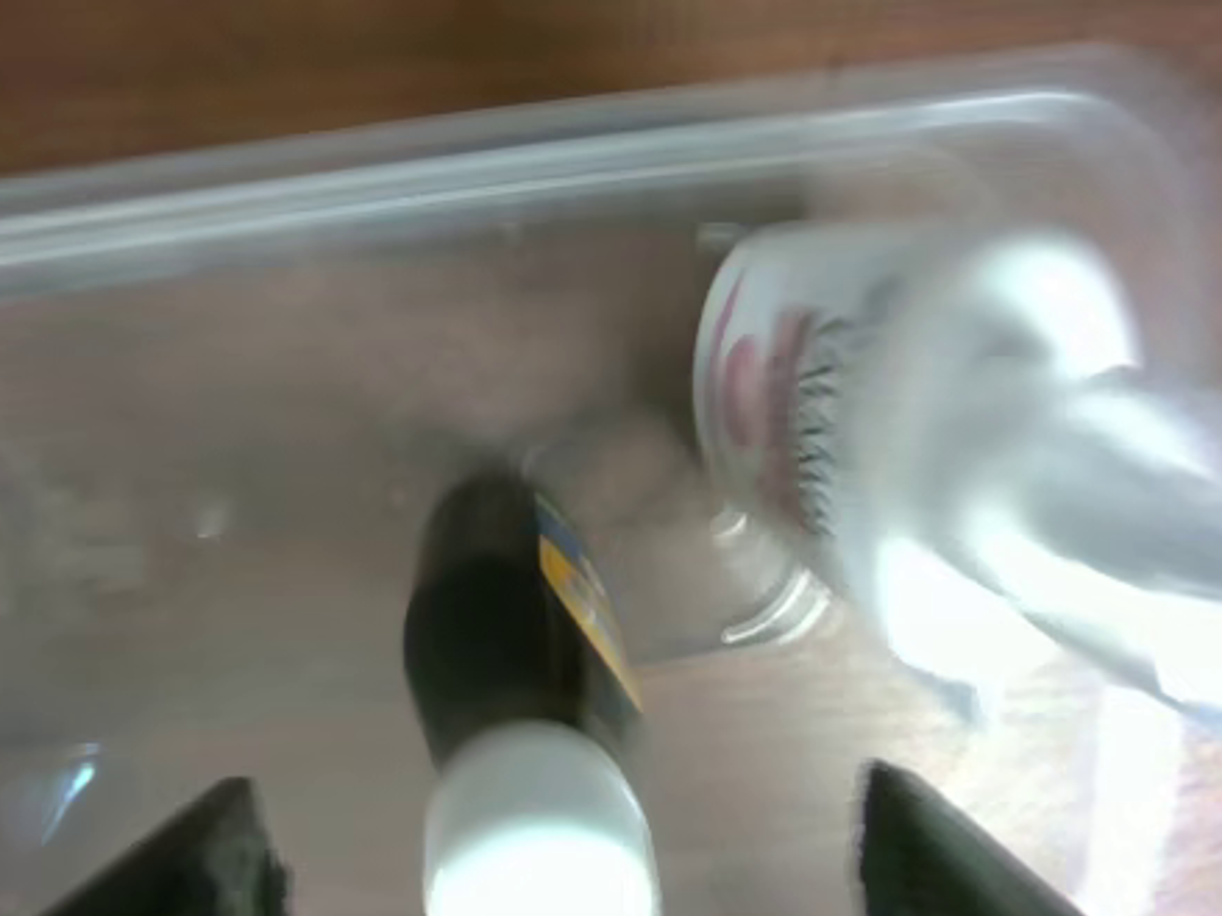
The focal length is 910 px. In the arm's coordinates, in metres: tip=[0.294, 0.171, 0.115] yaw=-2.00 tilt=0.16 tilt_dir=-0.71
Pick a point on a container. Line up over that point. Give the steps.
Container: at (70, 416)
Spot straight below the gripper: (501, 502)
Offset right in the image ~ -0.101 m
Offset up in the image ~ 0.021 m
Image right, in the arm's axes = (cos(yaw), sin(yaw)) = (cos(-2.00), sin(-2.00)) = (-0.416, -0.909)
Image up, in the arm's axes = (-sin(yaw), cos(yaw)) = (0.909, -0.416)
Move = offset right * image right + offset up * image up = -0.101 * (-0.416, -0.909) + 0.021 * (0.909, -0.416) = (0.061, 0.083) m
New position = tip + move = (0.294, 0.171) + (0.061, 0.083) = (0.355, 0.254) m
Length of the move = sqrt(0.061**2 + 0.083**2) = 0.103 m
Lined up before the move (within 0.02 m)? 0.103 >= 0.02, so no
